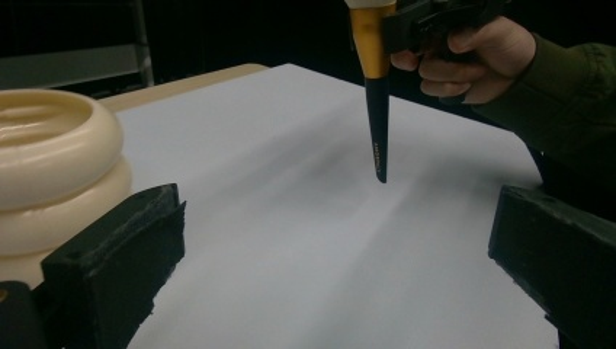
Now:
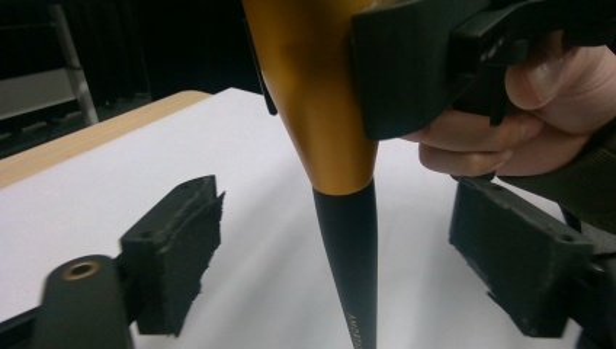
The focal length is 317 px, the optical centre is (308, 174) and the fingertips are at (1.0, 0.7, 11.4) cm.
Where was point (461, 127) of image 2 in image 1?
[439, 67]
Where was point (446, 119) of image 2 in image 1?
[432, 63]
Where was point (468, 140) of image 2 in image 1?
[443, 74]
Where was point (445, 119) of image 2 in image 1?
[431, 63]
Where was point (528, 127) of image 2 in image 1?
[477, 69]
